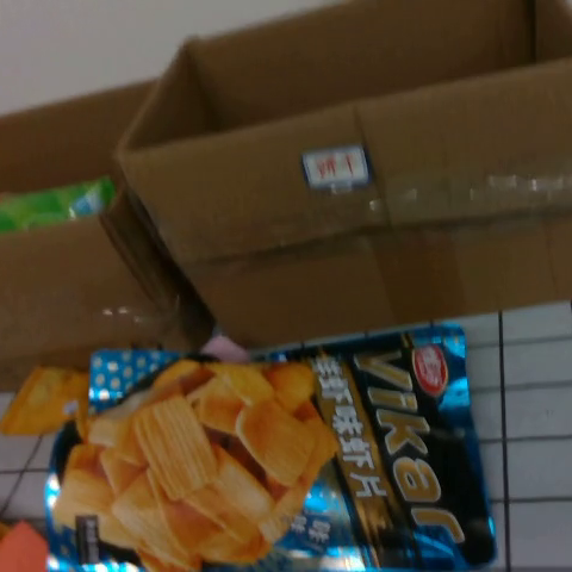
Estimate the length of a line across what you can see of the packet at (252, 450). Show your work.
Physical size ≈ 24.4 cm
Edge pixels: (54, 454), (477, 447)
Size in the image = √((477 - 54)² + (454 - 447)²) = 423 px
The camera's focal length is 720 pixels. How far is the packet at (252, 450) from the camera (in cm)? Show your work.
Distance from the camera = focal length × physical size / size in the image = 720 × 24.4 / 423 = 41.5 cm
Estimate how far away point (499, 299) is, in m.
0.493
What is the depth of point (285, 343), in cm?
53.1
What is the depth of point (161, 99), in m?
0.501
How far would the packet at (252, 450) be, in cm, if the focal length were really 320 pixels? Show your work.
Distance from the camera = focal length × physical size / size in the image = 320 × 24.4 / 423 = 18.5 cm
